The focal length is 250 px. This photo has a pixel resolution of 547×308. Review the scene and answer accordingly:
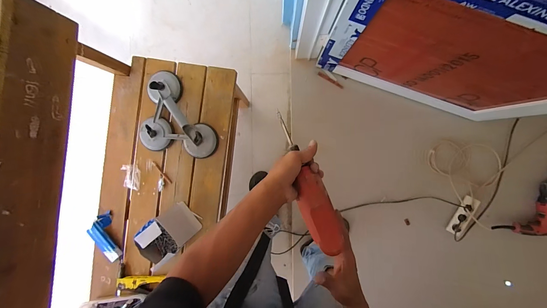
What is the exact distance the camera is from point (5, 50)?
47.3 centimetres

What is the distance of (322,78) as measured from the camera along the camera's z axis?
4.069 ft

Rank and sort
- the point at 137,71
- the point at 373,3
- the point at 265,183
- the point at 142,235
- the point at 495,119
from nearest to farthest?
the point at 265,183 < the point at 373,3 < the point at 142,235 < the point at 137,71 < the point at 495,119

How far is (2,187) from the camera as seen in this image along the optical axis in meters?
0.50

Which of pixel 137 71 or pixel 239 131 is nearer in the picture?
pixel 137 71

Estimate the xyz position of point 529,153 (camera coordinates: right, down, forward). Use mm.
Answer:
(1215, -3, 1202)

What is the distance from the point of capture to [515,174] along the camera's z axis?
1199 millimetres

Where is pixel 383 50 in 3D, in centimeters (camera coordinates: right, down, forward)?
(37.2, -35.0, 85.5)

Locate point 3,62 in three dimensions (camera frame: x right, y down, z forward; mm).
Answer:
(-504, -170, 473)

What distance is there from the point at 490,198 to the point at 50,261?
1.67 metres

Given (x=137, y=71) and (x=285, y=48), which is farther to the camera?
(x=285, y=48)

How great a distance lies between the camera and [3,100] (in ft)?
1.56

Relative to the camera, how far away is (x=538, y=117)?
1.17 m

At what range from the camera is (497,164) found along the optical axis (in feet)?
3.94

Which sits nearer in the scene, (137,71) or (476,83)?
(137,71)

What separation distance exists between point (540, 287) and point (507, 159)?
0.76 m

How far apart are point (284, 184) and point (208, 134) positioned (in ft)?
1.46

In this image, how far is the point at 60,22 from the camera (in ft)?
1.82

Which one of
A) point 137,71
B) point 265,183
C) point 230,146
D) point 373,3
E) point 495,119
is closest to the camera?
point 265,183

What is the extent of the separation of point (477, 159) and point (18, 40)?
1.64 metres

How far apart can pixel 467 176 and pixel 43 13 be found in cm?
159.7

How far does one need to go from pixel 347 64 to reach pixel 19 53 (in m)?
0.98

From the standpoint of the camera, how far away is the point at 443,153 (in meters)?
1.18
